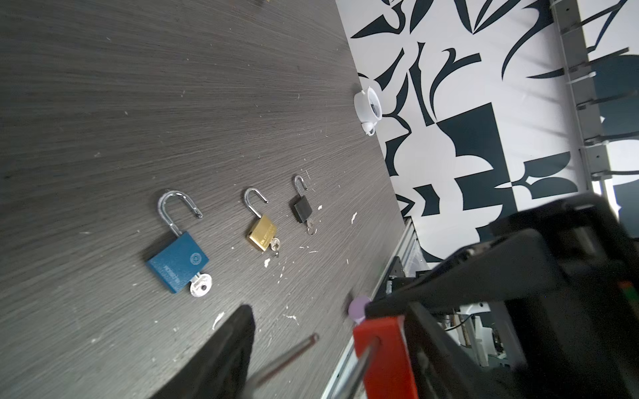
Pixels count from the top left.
<question>What's the 3D distance the black padlock at (302, 208) to the key at (200, 285)?
[A] 76.9 centimetres [B] 35.3 centimetres [C] 16.2 centimetres</question>
<answer>[C]</answer>
<question>What's the 3D distance the spot at pixel (61, 388) to the blue padlock at (178, 263)?
[A] 18.2 centimetres [B] 12.6 centimetres [C] 8.7 centimetres [D] 26.5 centimetres</question>
<answer>[C]</answer>
<question>What's the 3D distance the gold padlock at (263, 236) to the spot at pixel (220, 136)?
[A] 24.0 centimetres [B] 12.3 centimetres</question>
<answer>[B]</answer>
<question>What's the 3D distance the spot at pixel (377, 365) to the spot at pixel (242, 328)?
[A] 11.8 centimetres [B] 2.7 centimetres [C] 5.6 centimetres [D] 24.8 centimetres</question>
<answer>[C]</answer>
